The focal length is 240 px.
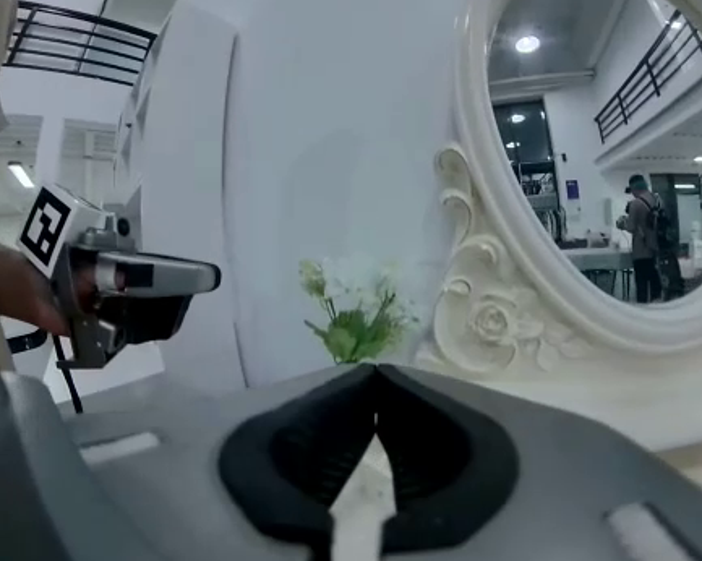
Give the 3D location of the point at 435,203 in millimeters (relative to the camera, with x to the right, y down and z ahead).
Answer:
(136, -123, 366)

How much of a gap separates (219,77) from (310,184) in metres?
0.62

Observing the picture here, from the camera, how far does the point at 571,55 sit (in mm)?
184

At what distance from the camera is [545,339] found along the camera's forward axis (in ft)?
0.88

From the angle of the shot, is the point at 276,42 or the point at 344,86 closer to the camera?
the point at 344,86

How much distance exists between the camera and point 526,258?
255 mm

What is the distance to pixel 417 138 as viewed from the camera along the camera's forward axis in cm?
35.8

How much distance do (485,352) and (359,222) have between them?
0.31 m

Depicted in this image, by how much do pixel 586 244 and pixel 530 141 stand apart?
16.5 centimetres

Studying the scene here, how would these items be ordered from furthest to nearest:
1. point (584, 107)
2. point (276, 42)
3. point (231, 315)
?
point (231, 315), point (276, 42), point (584, 107)

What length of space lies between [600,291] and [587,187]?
0.15 metres

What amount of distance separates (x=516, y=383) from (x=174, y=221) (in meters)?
0.86

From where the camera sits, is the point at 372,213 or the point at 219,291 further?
the point at 219,291

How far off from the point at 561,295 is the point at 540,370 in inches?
4.42

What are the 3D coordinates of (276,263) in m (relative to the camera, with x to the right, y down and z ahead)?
(-0.193, -0.041, 0.625)

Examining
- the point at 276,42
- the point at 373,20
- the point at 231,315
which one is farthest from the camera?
the point at 231,315

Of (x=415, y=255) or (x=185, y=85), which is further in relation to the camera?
(x=185, y=85)

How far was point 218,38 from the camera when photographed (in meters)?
0.58

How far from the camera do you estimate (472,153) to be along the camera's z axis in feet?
0.85

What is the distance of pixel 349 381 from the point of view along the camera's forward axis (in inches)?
3.90

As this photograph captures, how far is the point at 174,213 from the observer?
2.017ft

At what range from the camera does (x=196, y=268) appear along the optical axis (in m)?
0.20

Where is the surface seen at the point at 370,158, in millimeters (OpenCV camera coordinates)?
(33, -228, 418)
